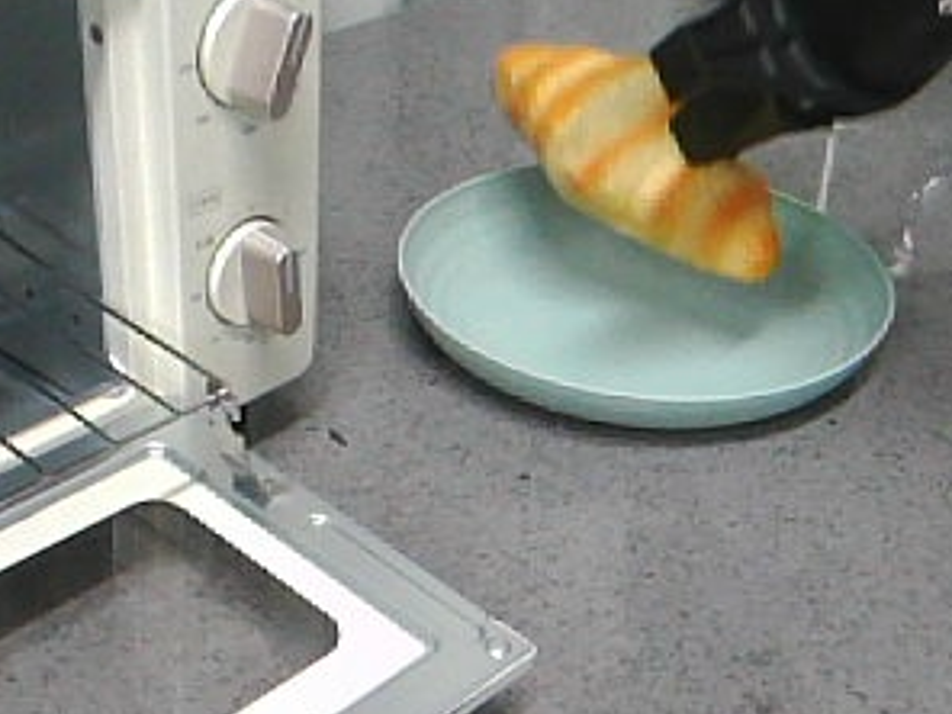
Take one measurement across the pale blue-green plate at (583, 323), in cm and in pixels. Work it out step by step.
Physical span ≈ 19.2 cm
Opposite edges: (399, 274), (882, 331)
Span in pixels = √((882 - 399)² + (331 - 274)²) = 486 px
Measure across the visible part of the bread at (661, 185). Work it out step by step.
Physical span ≈ 13.0 cm
Opposite edges: (523, 47), (754, 278)
Span in pixels = √((754 - 523)² + (278 - 47)²) = 327 px
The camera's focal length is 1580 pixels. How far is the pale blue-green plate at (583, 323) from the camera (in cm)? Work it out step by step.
Depth = focal length · physical span / span in pixels = 1580 · 19.2 / 486 = 62.4 cm
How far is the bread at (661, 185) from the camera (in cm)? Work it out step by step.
Depth = focal length · physical span / span in pixels = 1580 · 13.0 / 327 = 62.8 cm
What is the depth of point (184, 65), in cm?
45.1
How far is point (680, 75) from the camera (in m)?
0.56
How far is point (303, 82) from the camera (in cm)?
48.6
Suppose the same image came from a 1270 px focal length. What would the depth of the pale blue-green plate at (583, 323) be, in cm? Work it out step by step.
Depth = focal length · physical span / span in pixels = 1270 · 19.2 / 486 = 50.2 cm
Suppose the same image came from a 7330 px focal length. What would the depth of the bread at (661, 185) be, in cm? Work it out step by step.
Depth = focal length · physical span / span in pixels = 7330 · 13.0 / 327 = 291.4 cm
